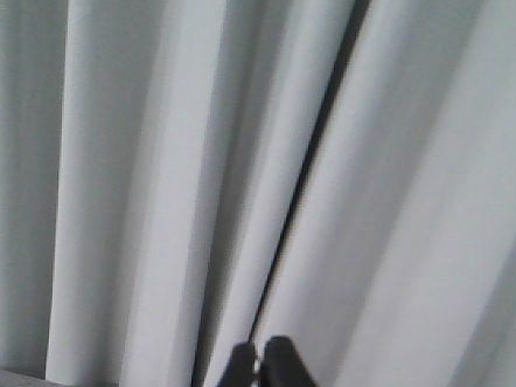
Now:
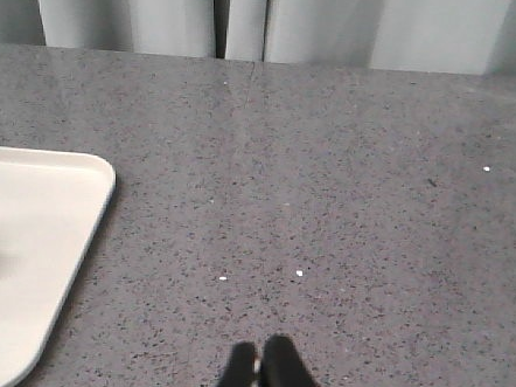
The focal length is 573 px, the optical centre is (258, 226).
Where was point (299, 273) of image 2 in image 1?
out of view
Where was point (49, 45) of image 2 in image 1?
[48, 377]
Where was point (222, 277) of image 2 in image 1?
out of view
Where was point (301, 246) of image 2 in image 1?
out of view
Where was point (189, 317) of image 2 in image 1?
out of view
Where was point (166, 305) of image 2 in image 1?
out of view
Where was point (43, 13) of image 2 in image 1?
[49, 354]
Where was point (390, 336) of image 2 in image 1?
out of view
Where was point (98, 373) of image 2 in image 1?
out of view
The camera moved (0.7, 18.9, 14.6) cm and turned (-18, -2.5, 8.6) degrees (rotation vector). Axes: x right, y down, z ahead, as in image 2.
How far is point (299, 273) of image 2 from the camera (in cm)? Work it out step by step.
Match in image 1: out of view, so can't triangulate
Estimated depth ~ 39.6 cm
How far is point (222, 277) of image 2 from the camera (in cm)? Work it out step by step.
Match in image 1: out of view, so can't triangulate
Estimated depth ~ 39.2 cm
